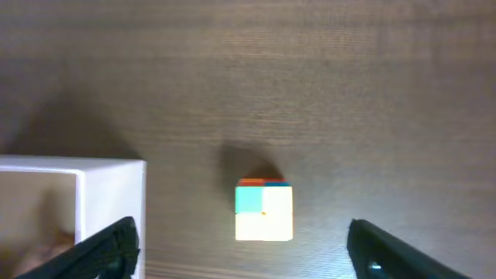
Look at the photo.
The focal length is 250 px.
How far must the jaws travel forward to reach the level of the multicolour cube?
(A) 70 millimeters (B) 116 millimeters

B

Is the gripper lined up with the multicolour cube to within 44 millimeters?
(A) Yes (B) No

B

